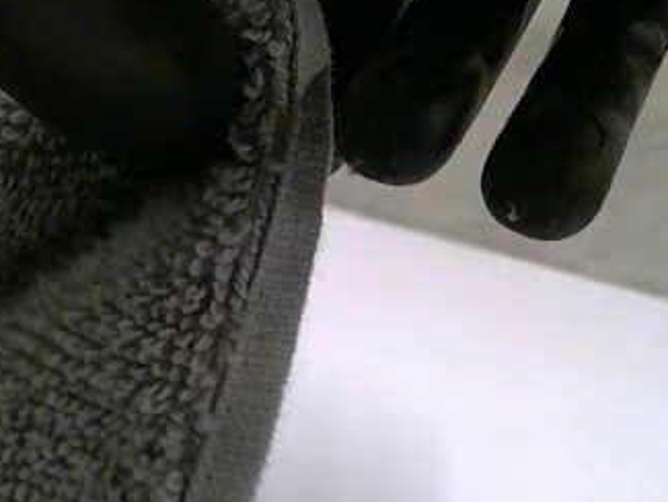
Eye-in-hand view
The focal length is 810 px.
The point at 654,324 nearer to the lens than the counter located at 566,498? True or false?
false
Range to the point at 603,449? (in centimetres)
40.3
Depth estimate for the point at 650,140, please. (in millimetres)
620
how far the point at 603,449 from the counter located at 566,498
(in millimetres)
58
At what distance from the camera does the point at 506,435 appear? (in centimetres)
39.8
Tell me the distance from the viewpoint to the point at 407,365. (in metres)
0.444
